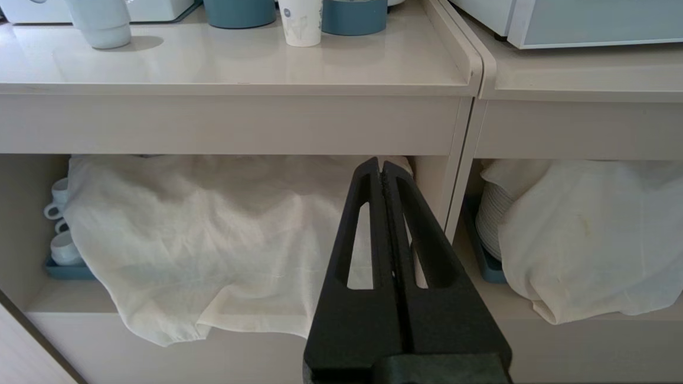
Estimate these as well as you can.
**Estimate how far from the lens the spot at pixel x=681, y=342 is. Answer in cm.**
81.3 centimetres

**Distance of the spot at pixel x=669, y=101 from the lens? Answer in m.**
0.453 metres

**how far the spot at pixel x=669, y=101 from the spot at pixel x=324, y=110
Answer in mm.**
417 millimetres

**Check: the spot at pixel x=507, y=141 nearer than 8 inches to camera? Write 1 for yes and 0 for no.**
0

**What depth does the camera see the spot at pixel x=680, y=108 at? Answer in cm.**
45.9 centimetres

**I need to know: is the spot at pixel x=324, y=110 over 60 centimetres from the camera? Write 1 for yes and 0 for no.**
0

